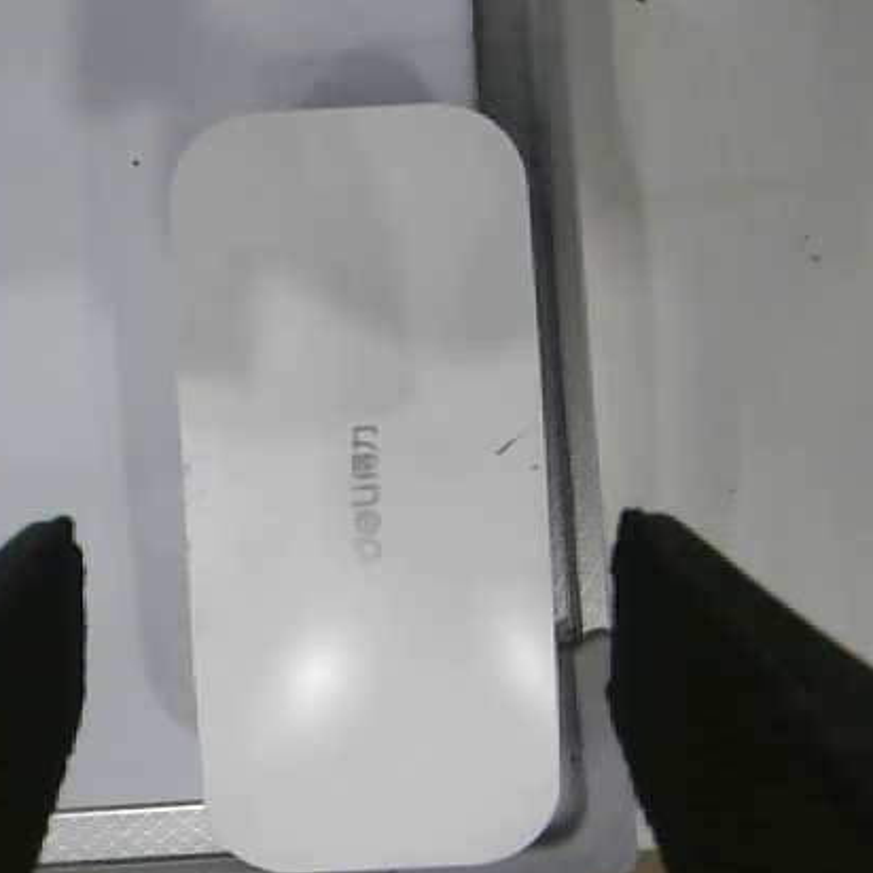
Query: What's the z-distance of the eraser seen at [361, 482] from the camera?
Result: 6.7 inches.
